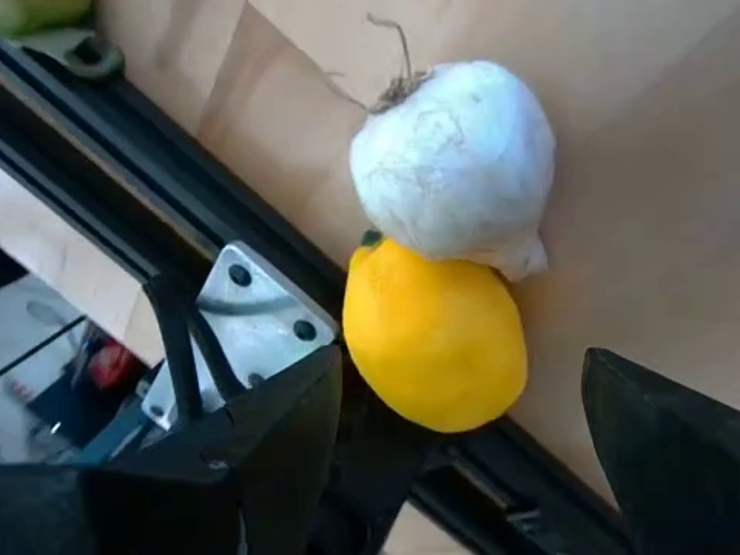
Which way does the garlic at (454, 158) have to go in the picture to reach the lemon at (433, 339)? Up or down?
down
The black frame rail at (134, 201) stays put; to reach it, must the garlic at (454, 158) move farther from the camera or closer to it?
farther
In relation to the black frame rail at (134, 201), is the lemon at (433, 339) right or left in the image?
right
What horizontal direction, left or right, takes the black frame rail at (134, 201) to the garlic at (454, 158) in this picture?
right
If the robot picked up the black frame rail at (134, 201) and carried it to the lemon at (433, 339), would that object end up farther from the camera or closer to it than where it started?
closer
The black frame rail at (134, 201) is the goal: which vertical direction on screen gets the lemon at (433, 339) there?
up
